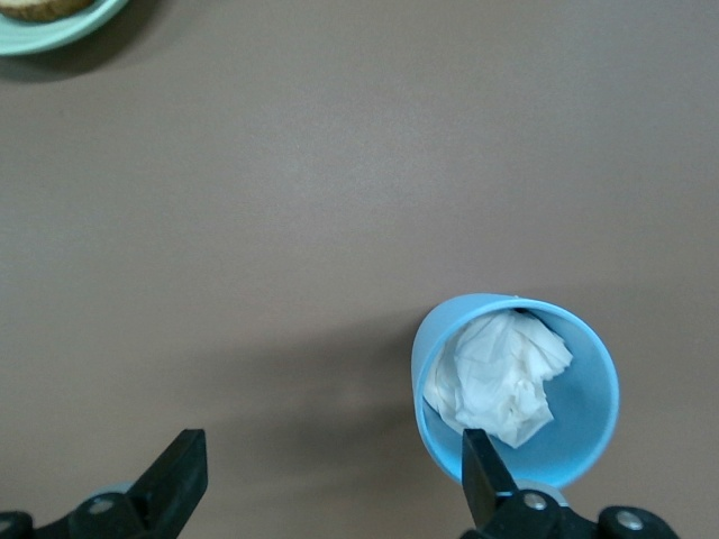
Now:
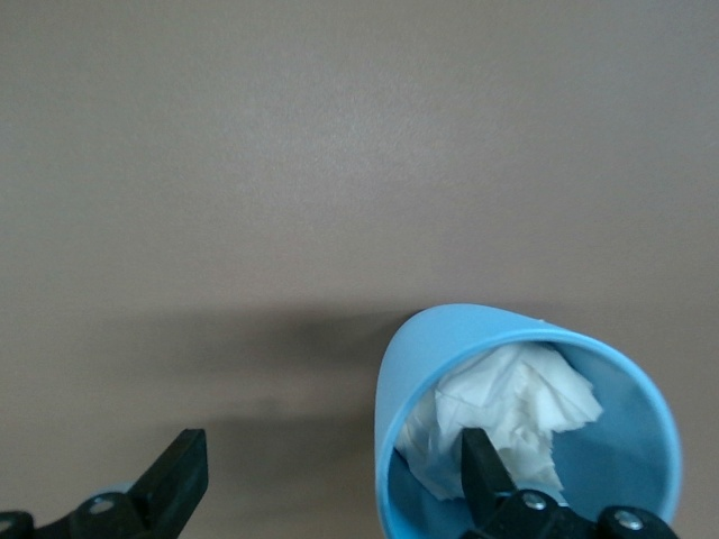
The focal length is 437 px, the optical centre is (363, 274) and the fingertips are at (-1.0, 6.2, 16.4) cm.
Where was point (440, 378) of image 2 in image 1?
[456, 346]
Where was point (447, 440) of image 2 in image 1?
[468, 391]
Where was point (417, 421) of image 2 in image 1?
[443, 382]
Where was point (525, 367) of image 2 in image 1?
[517, 334]
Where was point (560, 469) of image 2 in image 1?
[551, 406]
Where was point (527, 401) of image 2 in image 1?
[523, 360]
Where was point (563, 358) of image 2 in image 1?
[542, 323]
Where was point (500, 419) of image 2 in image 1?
[504, 372]
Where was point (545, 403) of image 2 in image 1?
[534, 358]
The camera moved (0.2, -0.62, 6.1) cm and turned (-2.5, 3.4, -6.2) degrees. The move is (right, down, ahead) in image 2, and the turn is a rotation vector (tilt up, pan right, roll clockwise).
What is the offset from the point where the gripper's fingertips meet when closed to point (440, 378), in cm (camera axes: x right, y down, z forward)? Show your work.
Same point in image 1: (456, 346)
Lens distortion: small
With the camera's turn undone = (456, 346) rotated by (2.5, -3.4, 6.2) degrees = (422, 334)
Parallax in y = 334 − 378 = -44 px
Pixels from centre = 334 − 274 = 60 px
Depth = (focal length × move down − pixels from centre × move ahead) ÷ parallax = (437 × (-0.62) − 60 × 6.1) ÷ (-44) = (-270.94 − 366) ÷ (-44) = -636.94 ÷ (-44) = 14.5 cm
Right of the camera = (x − centre x) × depth ÷ focal length = (440 − 363) × 14.5 ÷ 437 = 2.6 cm
Down from the camera = (y − centre y) × depth ÷ focal length = (378 − 274) × 14.5 ÷ 437 = 3.5 cm
From the fingertips = (right, down, depth) − fingertips = (2.6, 3.5, 14.5) − (-1.0, 6.2, 16.4) = (3.6, -2.7, -1.9) cm
Would closing now pinch that exact spot? no
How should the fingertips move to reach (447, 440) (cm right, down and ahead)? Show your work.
Same point in image 1: (468, 391)
Lens distortion: small
With the camera's turn undone = (468, 391) rotated by (2.5, -3.4, 6.2) degrees = (428, 379)
Parallax in y = 379 − 440 = -61 px
Pixels from centre = 379 − 274 = 105 px
Depth = (focal length × move down − pixels from centre × move ahead) ÷ parallax = (437 × (-0.62) − 105 × 6.1) ÷ (-61) = (-270.94 − 640.5) ÷ (-61) = -911.44 ÷ (-61) = 14.9 cm
Right of the camera = (x − centre x) × depth ÷ focal length = (447 − 363) × 14.9 ÷ 437 = 2.9 cm
Down from the camera = (y − centre y) × depth ÷ focal length = (440 − 274) × 14.9 ÷ 437 = 5.7 cm
From the fingertips = (right, down, depth) − fingertips = (2.9, 5.7, 14.9) − (-1.0, 6.2, 16.4) = (3.9, -0.5, -1.5) cm
Would closing now pinch that exact spot? maybe
